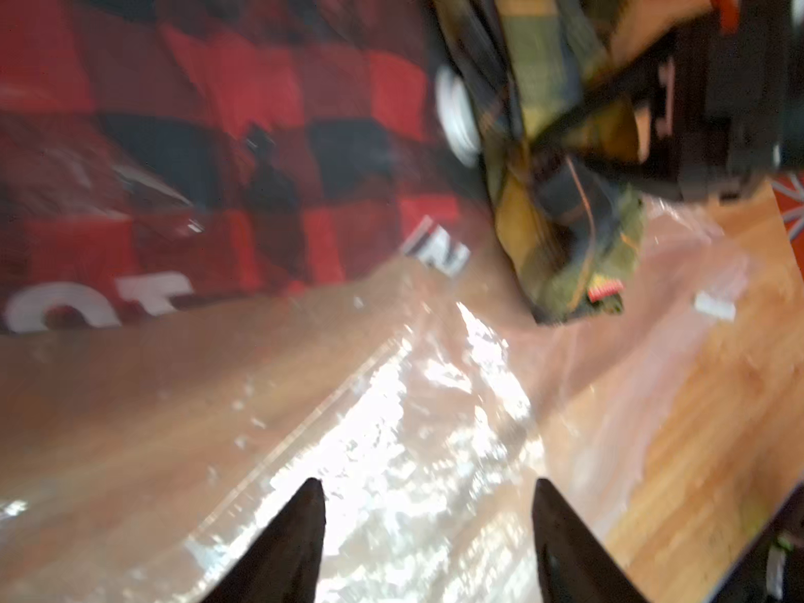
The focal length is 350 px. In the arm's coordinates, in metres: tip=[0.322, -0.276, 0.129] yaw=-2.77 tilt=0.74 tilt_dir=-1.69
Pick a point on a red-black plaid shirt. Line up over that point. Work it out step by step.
Red-black plaid shirt: pixel (246, 134)
Spot straight below the gripper: (347, 428)
Error right in the image ~ -0.056 m
Error up in the image ~ 0.123 m
Image right, in the arm's axes = (cos(yaw), sin(yaw)) = (cos(-2.77), sin(-2.77)) = (-0.932, -0.363)
Image up, in the arm's axes = (-sin(yaw), cos(yaw)) = (0.363, -0.932)
Move = error right * image right + error up * image up = -0.056 * (-0.932, -0.363) + 0.123 * (0.363, -0.932) = (0.097, -0.094) m
New position = tip + move = (0.322, -0.276) + (0.097, -0.094) = (0.419, -0.370) m
Length of the move = sqrt(0.097**2 + (-0.094)**2) = 0.135 m
Already lined up (within 0.02 m)? 0.135 >= 0.02, so no
